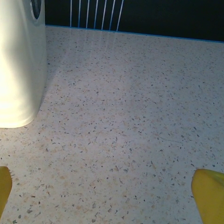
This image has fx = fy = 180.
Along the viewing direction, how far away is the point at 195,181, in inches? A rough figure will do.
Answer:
The point at 195,181 sits about 4 inches away.
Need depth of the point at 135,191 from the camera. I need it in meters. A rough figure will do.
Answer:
It's about 0.17 meters away.
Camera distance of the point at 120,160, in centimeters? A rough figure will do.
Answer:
Its depth is about 19 centimeters.
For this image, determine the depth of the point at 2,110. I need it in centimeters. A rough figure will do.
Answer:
The depth is 17 centimeters.
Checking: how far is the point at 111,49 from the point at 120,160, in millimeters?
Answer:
Estimated: 235 millimeters.
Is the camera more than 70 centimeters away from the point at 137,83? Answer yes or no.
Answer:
no
